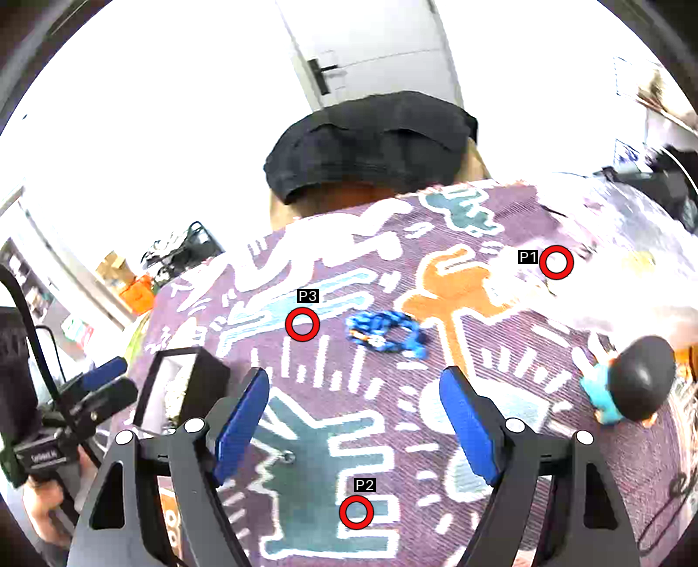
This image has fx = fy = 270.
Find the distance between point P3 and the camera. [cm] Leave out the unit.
32.2
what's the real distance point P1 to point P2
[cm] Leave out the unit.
30.1
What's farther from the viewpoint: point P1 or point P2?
point P1
